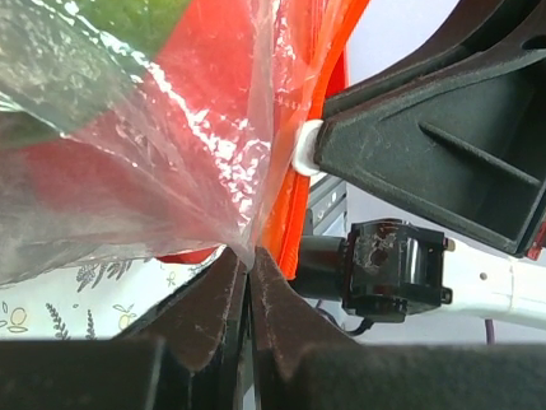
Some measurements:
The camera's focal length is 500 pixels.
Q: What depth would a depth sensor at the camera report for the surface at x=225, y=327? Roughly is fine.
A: Roughly 9 centimeters from the viewpoint.
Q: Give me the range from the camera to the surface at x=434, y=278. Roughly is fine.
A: Depth: 42 centimeters.
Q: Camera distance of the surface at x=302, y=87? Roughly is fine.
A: Looks like 14 centimeters.
